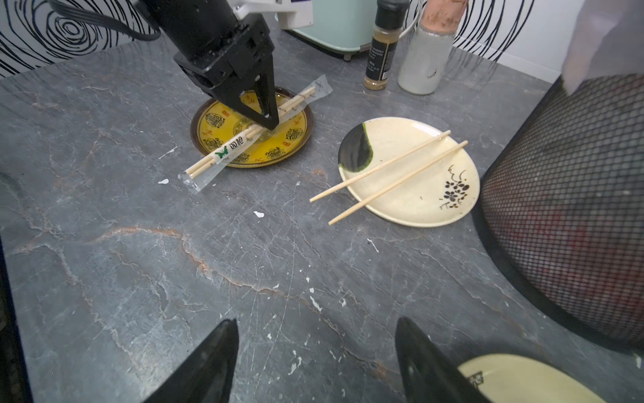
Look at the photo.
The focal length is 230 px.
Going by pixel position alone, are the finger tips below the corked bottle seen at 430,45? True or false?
true
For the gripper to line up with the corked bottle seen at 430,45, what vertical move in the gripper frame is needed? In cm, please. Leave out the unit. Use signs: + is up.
12.8
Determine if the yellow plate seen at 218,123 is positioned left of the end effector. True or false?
true
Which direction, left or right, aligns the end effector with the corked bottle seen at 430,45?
right
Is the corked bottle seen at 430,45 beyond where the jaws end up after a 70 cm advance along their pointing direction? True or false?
false
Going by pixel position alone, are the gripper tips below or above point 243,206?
below
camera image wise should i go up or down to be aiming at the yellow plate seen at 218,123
up
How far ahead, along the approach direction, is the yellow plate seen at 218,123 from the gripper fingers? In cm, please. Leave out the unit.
24.6
